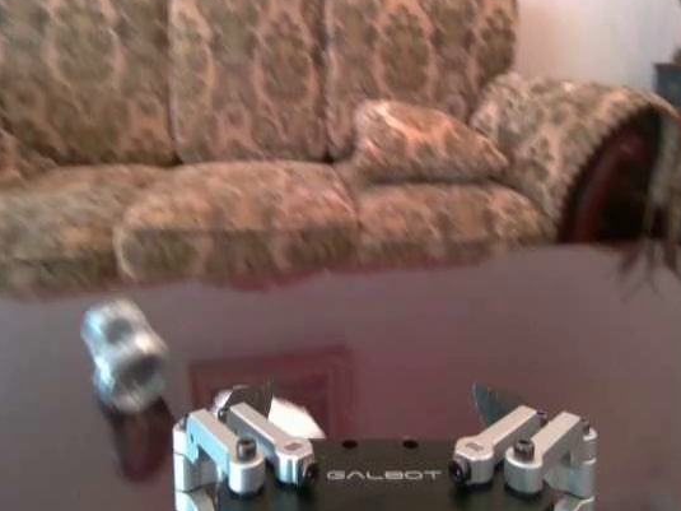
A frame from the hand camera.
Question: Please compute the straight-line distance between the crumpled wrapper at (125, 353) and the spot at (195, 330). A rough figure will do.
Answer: 12 cm.

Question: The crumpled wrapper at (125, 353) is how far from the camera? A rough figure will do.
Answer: 36 cm.

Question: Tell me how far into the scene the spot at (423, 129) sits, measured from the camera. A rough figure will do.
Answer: 122 cm.

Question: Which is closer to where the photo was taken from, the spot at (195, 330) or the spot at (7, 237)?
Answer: The spot at (195, 330).

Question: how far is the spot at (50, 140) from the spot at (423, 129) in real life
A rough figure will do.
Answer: 123 cm.

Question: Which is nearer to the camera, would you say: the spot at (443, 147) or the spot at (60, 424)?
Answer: The spot at (60, 424).

